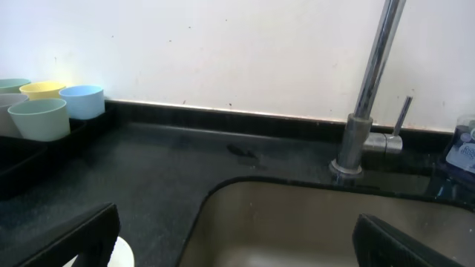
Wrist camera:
Seen from the camera, the faucet lies at a depth of 15.1 in.
The faucet is positioned to the gripper's right.
